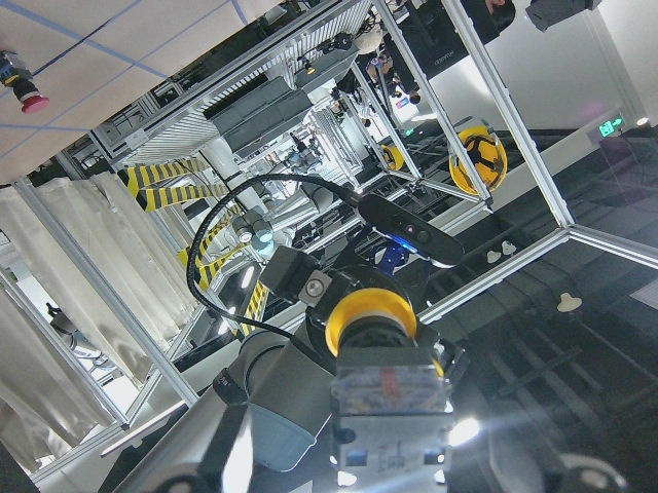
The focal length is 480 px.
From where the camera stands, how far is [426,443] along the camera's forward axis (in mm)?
246

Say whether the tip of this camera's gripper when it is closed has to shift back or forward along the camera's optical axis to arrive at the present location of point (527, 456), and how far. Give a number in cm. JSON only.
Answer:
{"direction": "back", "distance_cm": 2.1}

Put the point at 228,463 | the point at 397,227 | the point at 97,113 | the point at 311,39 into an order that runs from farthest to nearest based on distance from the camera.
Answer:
the point at 311,39 > the point at 97,113 > the point at 397,227 > the point at 228,463

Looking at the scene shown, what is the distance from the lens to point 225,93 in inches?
77.34

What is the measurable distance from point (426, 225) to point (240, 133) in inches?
71.66

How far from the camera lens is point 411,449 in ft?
0.812

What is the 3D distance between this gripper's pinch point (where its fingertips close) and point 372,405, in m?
0.087

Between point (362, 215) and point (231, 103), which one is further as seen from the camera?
point (231, 103)

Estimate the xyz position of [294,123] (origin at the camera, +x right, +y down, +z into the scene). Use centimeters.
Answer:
(-16.4, -55.2, 210.7)

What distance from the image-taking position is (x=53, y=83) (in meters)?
0.844

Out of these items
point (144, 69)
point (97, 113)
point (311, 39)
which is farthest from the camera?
point (311, 39)

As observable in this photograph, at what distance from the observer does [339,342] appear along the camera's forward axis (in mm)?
290

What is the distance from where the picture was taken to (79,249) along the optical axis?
4.445 ft

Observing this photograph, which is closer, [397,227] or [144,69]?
[397,227]

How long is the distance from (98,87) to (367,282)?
0.924 meters

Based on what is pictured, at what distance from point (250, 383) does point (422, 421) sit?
0.329 meters

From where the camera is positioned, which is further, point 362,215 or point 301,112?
point 301,112

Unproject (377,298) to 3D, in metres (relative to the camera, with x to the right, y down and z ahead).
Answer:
(0.027, 0.029, 0.280)

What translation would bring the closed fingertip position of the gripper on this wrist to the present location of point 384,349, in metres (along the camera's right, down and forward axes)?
(0.016, -0.002, 0.100)

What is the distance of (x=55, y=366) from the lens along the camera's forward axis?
6.877ft

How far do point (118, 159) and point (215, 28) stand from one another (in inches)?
38.45

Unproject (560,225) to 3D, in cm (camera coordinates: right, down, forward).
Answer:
(64.0, -6.4, 133.2)

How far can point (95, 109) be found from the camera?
1.116m

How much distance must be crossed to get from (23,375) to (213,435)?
2.386 metres

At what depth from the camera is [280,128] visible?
82.13 inches

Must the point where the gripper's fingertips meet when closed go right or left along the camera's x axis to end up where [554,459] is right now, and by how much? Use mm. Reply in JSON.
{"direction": "right", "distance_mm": 44}

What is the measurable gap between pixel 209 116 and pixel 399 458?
199.6cm
